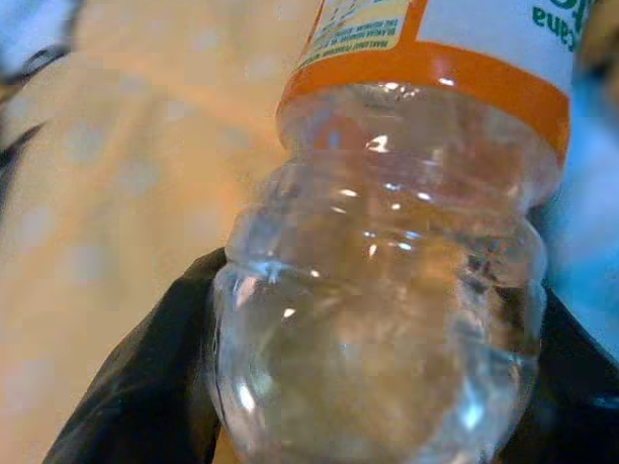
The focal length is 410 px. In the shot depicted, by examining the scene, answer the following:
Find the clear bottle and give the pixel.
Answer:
[383, 320]

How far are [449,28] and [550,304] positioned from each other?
0.051 metres

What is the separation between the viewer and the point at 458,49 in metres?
0.068

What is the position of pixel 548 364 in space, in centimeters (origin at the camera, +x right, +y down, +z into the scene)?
(3.7, 2.1, 6.4)

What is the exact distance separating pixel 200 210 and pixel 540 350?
82 mm

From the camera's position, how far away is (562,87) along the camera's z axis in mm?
75

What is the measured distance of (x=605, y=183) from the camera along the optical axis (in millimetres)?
87

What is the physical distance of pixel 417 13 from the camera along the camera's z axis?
0.071m

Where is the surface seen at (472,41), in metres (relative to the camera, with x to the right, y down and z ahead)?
(0.028, -0.032, 0.069)

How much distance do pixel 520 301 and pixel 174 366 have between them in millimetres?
56

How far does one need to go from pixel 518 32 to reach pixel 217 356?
76 mm

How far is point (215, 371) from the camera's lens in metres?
0.070

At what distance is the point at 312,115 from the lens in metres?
0.080

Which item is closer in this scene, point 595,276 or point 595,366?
point 595,366

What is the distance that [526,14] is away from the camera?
0.237 feet

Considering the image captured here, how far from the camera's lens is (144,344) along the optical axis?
67 mm

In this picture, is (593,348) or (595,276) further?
(595,276)
